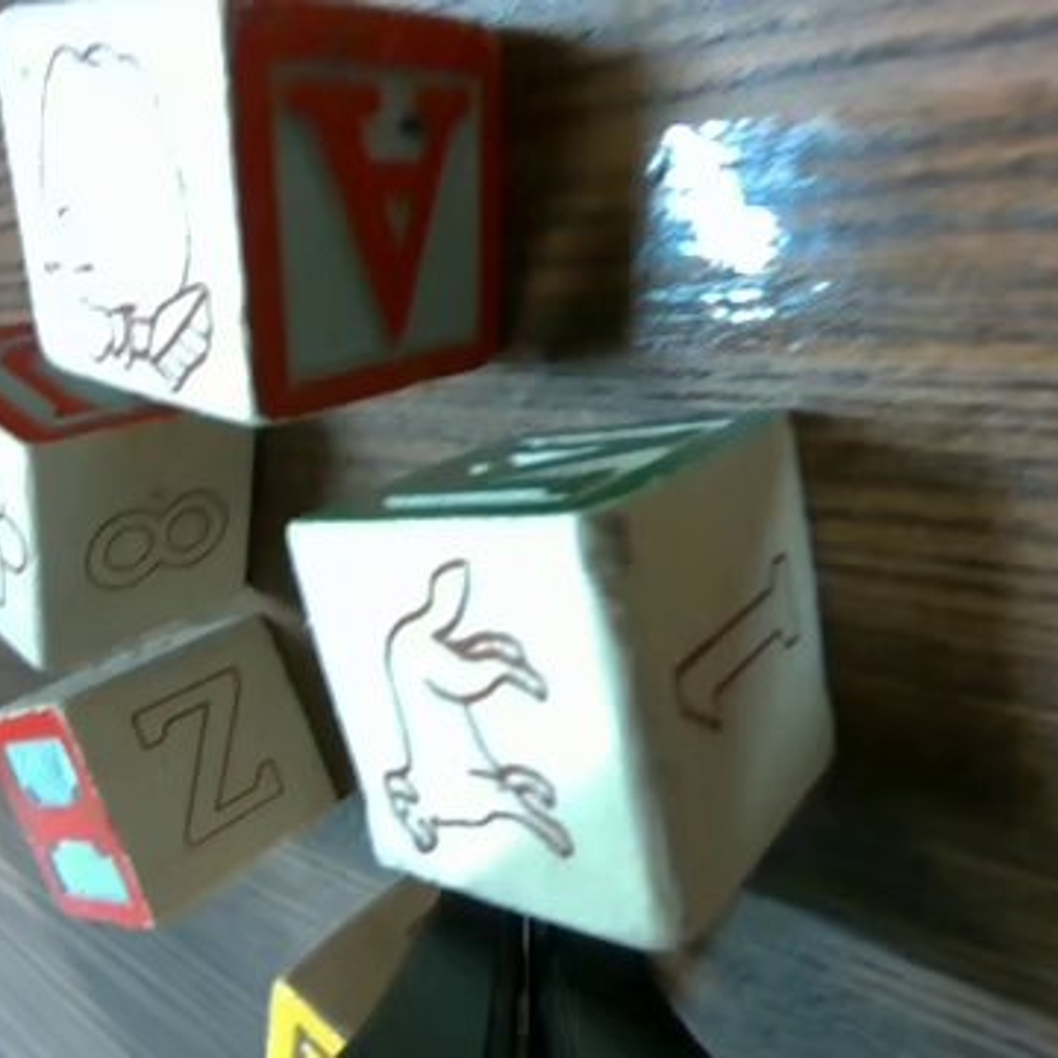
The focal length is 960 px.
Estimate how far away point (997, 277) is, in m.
0.06
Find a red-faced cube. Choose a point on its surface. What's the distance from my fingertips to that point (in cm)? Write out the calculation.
Where the fingertips would meet: pixel (523, 877), depth ≈ 9.5 cm
Red-faced cube: pixel (257, 142), depth ≈ 6.4 cm
Ahead = object depth − fingertip depth = 6.4 − 9.5 = -3.1 cm
Right of the fingertips ≈ -1.8 cm
Down from the fingertips ≈ -6.1 cm
Distance = √(ahead² + right² + down²) = √((-3.1)² + (-1.8)² + (-6.1)²) = 7.1 cm
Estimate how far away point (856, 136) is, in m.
0.07
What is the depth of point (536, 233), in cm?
8.5
